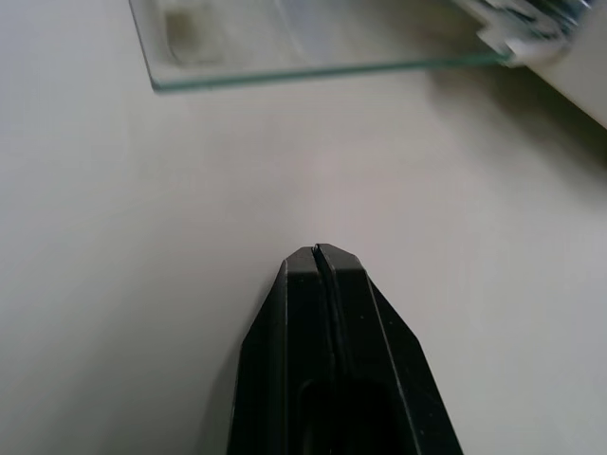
depth at the point at (519, 139): 14 centimetres.
the point at (567, 50) depth value: 11 centimetres.
the point at (430, 93) behind the point at (292, 318) (depth): 8 centimetres.
the point at (509, 115)-the point at (286, 209) closer to camera: The point at (286, 209).
the point at (227, 223) range from camera: 10 centimetres.
